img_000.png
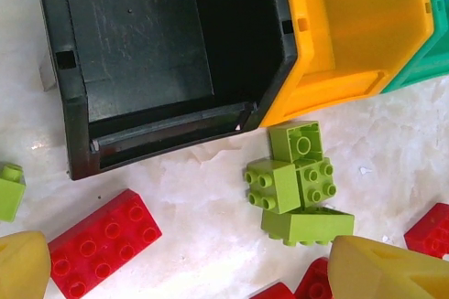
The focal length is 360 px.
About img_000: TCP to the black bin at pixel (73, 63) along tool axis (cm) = 6.7
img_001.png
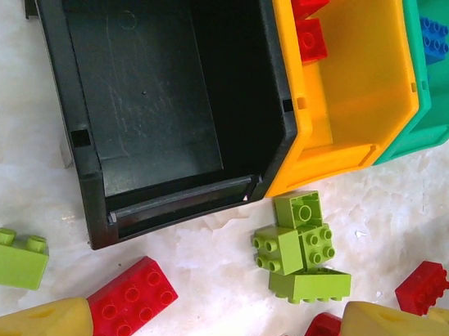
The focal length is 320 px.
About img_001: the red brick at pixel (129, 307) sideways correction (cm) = left: 5.5
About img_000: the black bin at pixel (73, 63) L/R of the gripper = left
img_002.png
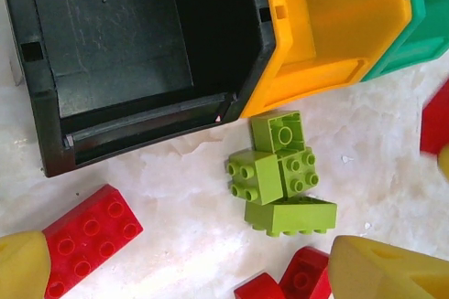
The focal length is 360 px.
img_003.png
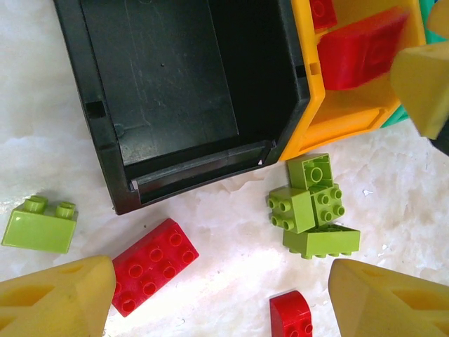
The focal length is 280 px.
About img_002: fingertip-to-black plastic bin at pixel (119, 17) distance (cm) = 17.0
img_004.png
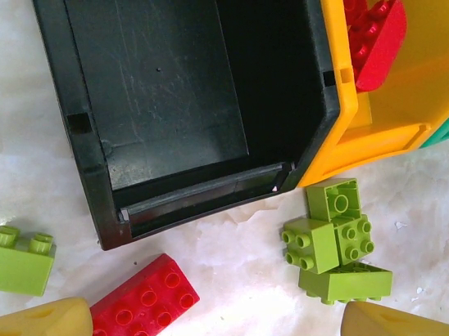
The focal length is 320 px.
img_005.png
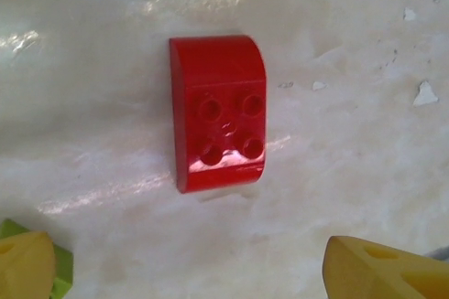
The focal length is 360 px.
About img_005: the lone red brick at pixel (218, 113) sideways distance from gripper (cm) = right: 1.0
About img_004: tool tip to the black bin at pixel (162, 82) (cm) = 15.0
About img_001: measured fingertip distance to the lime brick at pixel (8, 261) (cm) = 12.4
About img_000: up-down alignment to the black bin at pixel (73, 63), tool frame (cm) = up: 3.0
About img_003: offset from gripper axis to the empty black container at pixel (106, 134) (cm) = left: 5.0, up: 3.4
